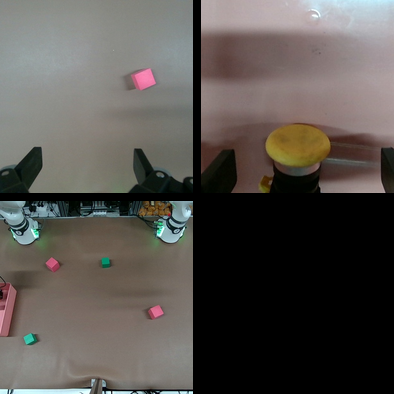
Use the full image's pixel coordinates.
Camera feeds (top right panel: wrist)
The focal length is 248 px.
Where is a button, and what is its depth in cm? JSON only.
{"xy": [297, 163], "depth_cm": 14.0}
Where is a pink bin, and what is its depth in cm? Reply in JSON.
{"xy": [323, 38], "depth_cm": 16.3}
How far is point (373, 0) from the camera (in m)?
0.159
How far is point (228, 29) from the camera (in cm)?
16.1
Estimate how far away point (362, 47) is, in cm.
16.5
